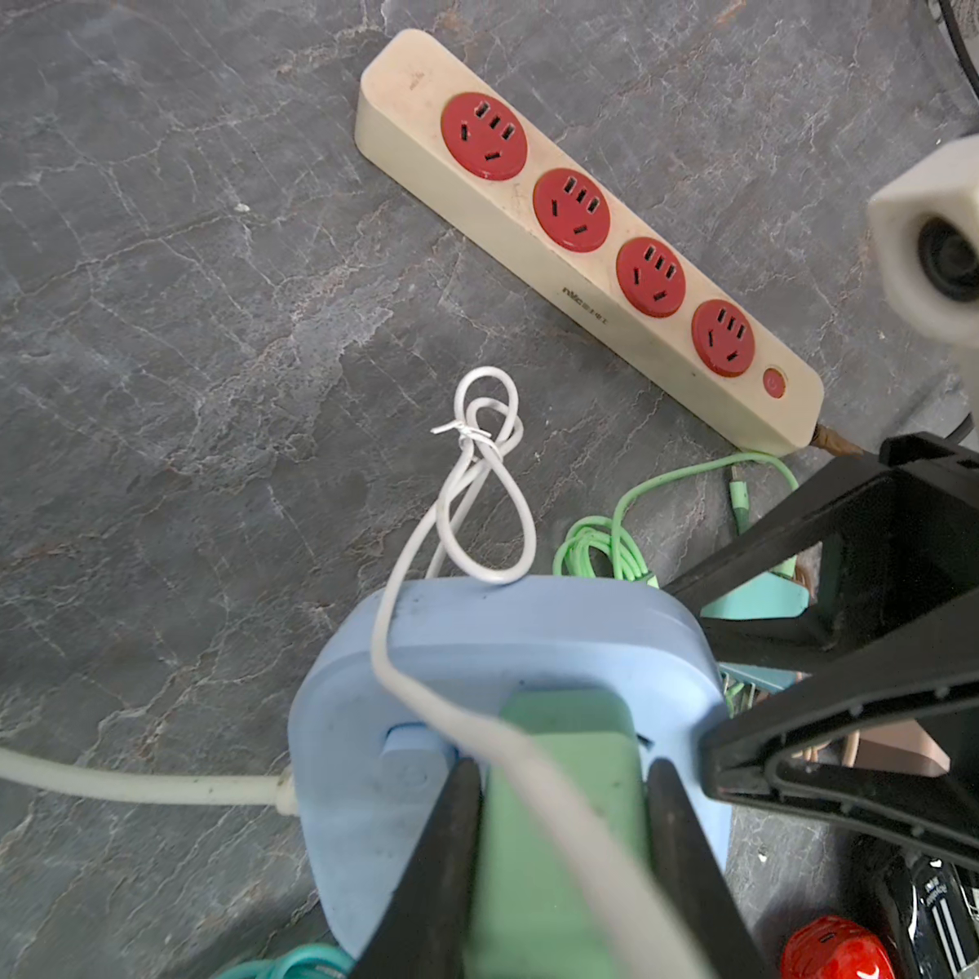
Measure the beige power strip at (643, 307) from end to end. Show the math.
True size: about 24.3 cm
Edges: (367, 68), (802, 445)
Size in pixels = sqrt((802 - 367)^2 + (445 - 68)^2) = 576 px
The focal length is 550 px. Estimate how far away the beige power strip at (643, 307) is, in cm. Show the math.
Distance from the camera = focal length * true size / size in pixels = 550 * 24.3 / 576 = 23.2 cm
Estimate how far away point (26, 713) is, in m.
0.159
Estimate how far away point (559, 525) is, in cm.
24.1
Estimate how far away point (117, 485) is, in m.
0.179
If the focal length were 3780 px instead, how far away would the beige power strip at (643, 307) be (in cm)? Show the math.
Distance from the camera = focal length * true size / size in pixels = 3780 * 24.3 / 576 = 159.5 cm
